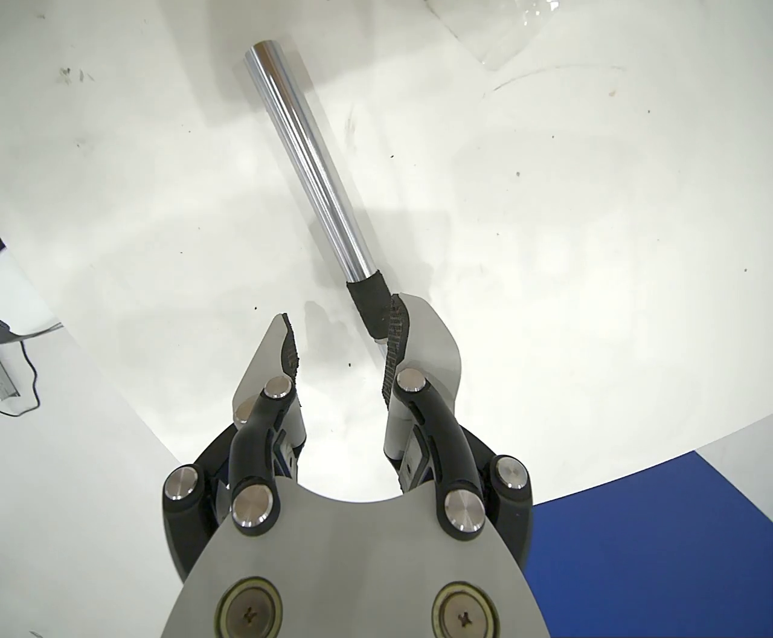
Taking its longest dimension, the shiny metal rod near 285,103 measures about 10.8cm.
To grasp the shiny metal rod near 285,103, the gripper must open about 1.7cm.
